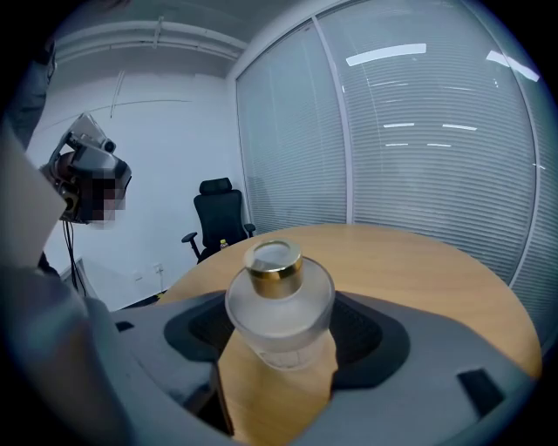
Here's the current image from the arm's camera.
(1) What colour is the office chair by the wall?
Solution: Black
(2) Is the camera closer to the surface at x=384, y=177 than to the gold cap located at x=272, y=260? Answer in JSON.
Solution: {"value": false}
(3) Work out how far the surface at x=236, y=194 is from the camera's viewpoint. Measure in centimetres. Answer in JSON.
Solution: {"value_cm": 137}
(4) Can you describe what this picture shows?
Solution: A gripper's two jaws are around a frosted bottle with a shiny cap at a wooden table, in a room with an office chair and glass partitions with blinds.
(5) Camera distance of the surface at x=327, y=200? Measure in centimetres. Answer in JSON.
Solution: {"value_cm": 81}
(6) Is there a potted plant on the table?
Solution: No, there is no potted plant on the table.
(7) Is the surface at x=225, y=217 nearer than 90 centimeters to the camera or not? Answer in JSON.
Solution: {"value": false}
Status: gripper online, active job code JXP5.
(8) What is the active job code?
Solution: JXP5
